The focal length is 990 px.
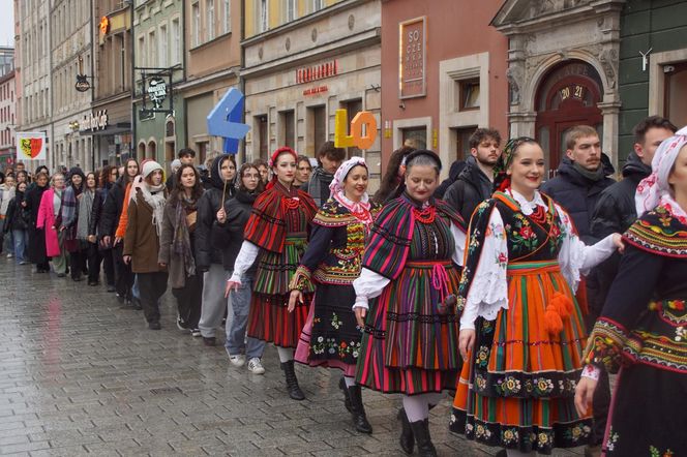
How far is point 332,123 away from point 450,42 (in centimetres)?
544

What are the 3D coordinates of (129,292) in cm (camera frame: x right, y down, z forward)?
(-279, 83, 1292)

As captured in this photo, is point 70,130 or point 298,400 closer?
point 298,400

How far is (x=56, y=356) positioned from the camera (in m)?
9.37

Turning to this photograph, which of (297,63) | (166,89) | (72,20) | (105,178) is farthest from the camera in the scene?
(72,20)

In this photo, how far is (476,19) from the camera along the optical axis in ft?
53.1

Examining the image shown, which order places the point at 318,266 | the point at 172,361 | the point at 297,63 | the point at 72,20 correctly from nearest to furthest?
the point at 318,266
the point at 172,361
the point at 297,63
the point at 72,20

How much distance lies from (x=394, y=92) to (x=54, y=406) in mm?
12884

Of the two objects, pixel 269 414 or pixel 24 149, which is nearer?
pixel 269 414

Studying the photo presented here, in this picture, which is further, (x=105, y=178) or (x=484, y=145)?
(x=105, y=178)

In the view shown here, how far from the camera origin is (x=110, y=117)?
46.4m

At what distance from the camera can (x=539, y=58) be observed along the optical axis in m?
14.7

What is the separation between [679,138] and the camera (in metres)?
3.59

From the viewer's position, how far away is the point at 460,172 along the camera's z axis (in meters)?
7.57

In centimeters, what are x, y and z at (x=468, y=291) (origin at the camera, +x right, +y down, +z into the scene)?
(61, 31, 482)

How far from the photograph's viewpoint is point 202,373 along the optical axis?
8.44 metres

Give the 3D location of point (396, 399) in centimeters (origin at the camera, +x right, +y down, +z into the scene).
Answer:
(40, 128, 739)

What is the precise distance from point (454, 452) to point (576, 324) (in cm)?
151

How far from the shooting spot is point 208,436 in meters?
6.33

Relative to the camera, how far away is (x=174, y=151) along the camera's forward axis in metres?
35.6

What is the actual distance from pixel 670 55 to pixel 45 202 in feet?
36.9

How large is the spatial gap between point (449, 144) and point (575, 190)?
11044 millimetres

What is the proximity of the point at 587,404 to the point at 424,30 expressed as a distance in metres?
14.7
